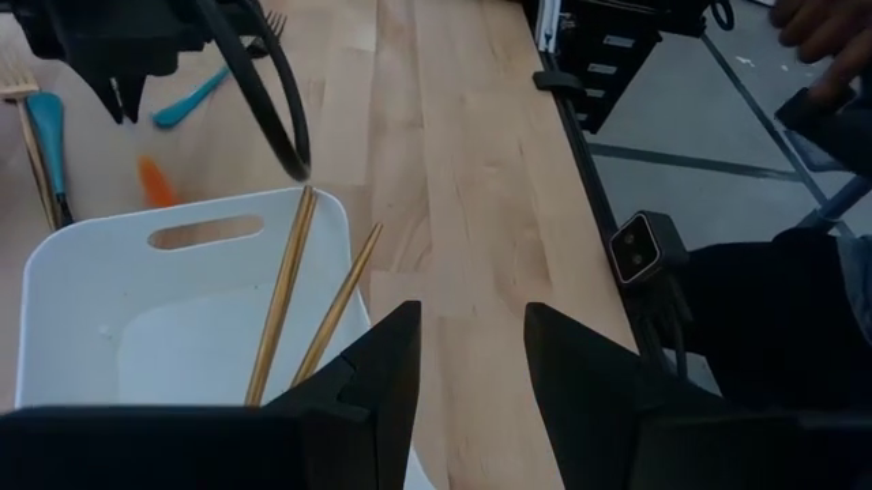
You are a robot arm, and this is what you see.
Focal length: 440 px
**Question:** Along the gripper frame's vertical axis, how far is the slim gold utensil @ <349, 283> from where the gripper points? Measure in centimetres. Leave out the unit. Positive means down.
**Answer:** 4.2

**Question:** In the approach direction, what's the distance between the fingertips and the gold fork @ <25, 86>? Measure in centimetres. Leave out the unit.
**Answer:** 26.1

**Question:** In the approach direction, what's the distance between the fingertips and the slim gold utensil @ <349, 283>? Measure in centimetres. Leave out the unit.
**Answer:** 11.9

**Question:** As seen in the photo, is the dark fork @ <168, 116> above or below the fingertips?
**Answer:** above

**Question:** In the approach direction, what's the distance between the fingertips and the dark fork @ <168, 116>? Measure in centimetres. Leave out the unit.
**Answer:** 26.8

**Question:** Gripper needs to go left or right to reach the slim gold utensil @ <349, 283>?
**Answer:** left

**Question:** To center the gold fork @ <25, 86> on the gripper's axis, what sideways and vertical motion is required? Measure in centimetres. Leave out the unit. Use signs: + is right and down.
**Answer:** [-32.8, -5.8]

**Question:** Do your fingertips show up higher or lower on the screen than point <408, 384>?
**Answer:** higher

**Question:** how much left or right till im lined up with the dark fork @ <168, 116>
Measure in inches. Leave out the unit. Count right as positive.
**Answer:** -9.0

